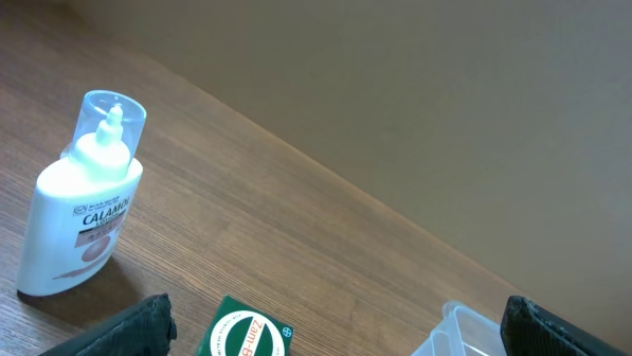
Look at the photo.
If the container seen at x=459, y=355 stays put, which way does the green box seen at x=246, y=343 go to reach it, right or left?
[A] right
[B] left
A
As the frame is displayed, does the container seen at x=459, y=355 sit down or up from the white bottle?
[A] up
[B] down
B
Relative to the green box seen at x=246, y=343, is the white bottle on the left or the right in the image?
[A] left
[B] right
A
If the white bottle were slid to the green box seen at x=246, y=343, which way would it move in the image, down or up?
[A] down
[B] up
A
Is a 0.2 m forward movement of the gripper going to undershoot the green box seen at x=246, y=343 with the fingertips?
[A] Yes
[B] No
B
